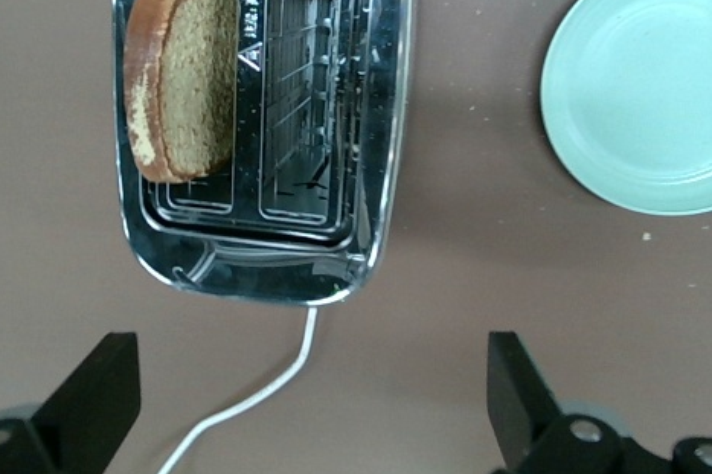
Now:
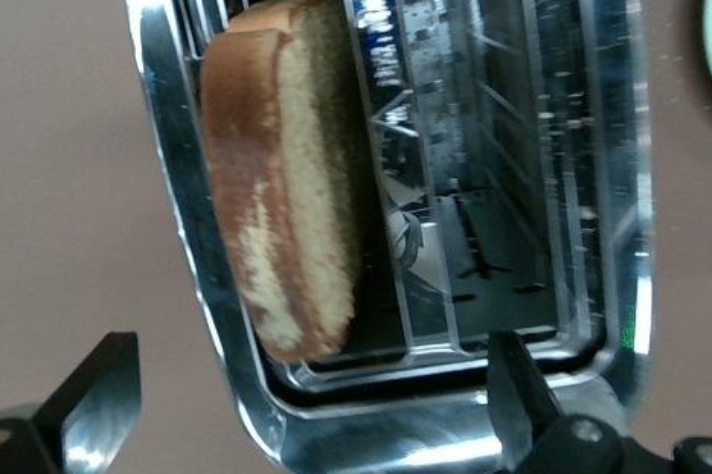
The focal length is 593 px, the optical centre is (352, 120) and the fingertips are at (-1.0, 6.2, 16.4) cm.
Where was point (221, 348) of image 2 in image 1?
[119, 166]
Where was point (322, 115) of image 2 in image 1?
[216, 47]
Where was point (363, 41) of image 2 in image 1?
[242, 8]
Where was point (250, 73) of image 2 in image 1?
[160, 5]
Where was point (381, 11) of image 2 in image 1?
out of view
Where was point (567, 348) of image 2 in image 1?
[327, 230]
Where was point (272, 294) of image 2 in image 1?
[142, 126]
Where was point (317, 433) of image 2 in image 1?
[166, 243]
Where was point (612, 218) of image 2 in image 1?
[364, 152]
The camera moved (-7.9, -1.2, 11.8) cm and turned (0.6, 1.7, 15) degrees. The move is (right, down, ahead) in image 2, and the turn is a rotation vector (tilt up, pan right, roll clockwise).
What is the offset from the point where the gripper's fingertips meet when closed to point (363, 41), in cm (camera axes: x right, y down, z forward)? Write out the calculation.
Same point in image 1: (242, 8)
Lens distortion: small
Without the rotation = (242, 8) rotated by (-0.6, -1.7, -15) degrees = (199, 48)
Parallax in x = 199 - 363 = -164 px
Pixels from centre = 199 - 352 = -153 px
Depth = (focal length · move right - pixels from centre · move ahead) / parallax = (593 · (-7.9) - (-153) · 11.8) / (-164) = (-4684.7 - (-1805.4)) / (-164) = -2879.3 / (-164) = 17.6 cm
Right of the camera = (x - centre x) · depth / focal length = (363 - 352) · 17.6 / 593 = 0.3 cm
Down from the camera = (y - centre y) · depth / focal length = (41 - 120) · 17.6 / 593 = -2.3 cm
From the fingertips = (right, down, depth) - fingertips = (0.3, -2.3, 17.6) - (-1.0, 6.2, 16.4) = (1.3, -8.5, 1.2) cm
Between the fingers? no
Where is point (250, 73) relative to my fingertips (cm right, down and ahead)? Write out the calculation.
Same point in image 1: (160, 5)
Lens distortion: small
Without the rotation = (160, 5) rotated by (-0.6, -1.7, -15) degrees = (118, 67)
Parallax in x = 118 - 250 = -132 px
Pixels from centre = 118 - 352 = -234 px
Depth = (focal length · move right - pixels from centre · move ahead) / parallax = (593 · (-7.9) - (-234) · 11.8) / (-132) = (-4684.7 - (-2761.2)) / (-132) = -1923.5 / (-132) = 14.6 cm
Right of the camera = (x - centre x) · depth / focal length = (250 - 352) · 14.6 / 593 = -2.5 cm
Down from the camera = (y - centre y) · depth / focal length = (73 - 120) · 14.6 / 593 = -1.2 cm
From the fingertips = (right, down, depth) - fingertips = (-2.5, -1.2, 14.6) - (-1.0, 6.2, 16.4) = (-1.5, -7.4, -1.8) cm
Between the fingers? no
